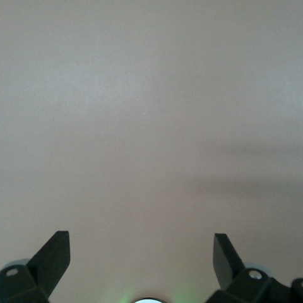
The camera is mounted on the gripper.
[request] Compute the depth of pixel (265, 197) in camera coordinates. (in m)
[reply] 0.624 m.
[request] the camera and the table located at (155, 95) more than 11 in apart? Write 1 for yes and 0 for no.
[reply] 1
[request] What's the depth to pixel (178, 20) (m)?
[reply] That's 0.575 m.
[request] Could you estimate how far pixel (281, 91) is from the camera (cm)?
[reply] I'd say 58.0 cm.
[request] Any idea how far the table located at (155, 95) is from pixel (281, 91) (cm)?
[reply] It comes to 30.4 cm.
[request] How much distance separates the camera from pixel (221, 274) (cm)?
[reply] It's 12.6 cm away.
